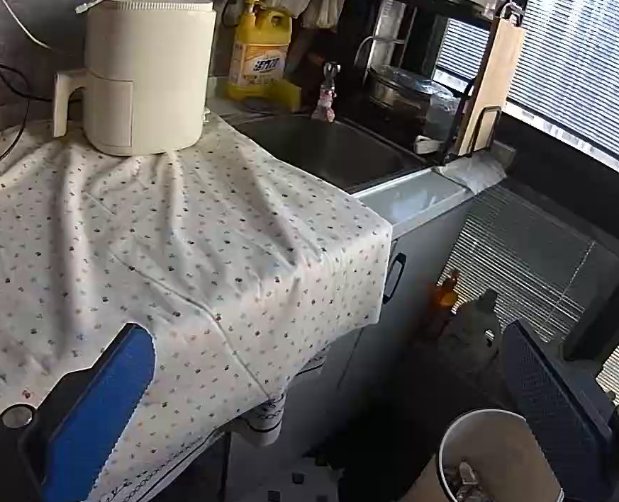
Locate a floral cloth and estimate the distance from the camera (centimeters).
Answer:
(98,261), 46.5 centimeters

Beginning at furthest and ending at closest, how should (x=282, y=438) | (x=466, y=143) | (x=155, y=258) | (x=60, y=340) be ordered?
(x=282, y=438)
(x=466, y=143)
(x=155, y=258)
(x=60, y=340)

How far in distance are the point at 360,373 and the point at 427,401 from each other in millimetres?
367

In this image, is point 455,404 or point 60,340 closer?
point 60,340

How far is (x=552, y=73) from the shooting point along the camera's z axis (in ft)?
2.888

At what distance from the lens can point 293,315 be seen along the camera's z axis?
1.802 feet

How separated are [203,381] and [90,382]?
16.45 inches

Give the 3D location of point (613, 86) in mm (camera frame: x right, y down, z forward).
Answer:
(714, -368, 784)

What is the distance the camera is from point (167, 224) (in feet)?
1.798

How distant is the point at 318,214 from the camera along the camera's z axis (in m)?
0.632

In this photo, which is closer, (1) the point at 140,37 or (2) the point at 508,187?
(1) the point at 140,37

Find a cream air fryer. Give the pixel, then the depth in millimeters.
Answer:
[145,77], 586 millimeters

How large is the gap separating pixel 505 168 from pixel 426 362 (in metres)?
0.603

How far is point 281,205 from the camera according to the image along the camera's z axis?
2.053 feet

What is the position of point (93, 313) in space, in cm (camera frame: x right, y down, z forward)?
(-21.8, 6.7, 40.1)

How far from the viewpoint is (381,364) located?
45.80 inches

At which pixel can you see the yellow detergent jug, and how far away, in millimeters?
[259,49], 911 millimeters

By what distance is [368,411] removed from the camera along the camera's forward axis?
1.425 metres

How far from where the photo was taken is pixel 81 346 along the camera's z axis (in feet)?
1.190

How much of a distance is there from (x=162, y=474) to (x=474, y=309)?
2.890 feet
